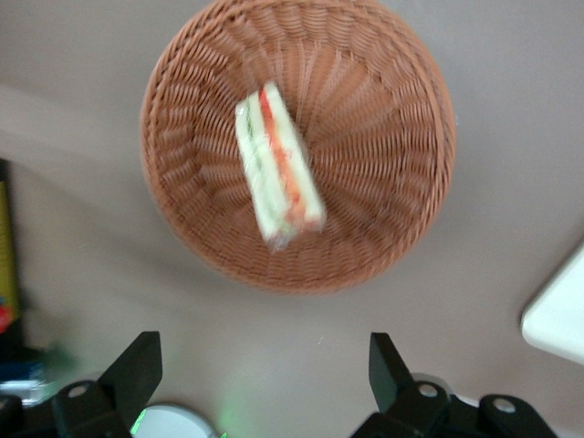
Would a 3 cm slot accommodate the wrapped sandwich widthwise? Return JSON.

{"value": false}

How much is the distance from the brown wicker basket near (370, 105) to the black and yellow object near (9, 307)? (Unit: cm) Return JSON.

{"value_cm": 54.9}

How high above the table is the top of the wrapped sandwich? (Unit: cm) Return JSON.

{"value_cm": 13.4}

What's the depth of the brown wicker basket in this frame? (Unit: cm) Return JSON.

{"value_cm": 34.1}

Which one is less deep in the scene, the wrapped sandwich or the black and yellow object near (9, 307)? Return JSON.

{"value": "wrapped sandwich"}

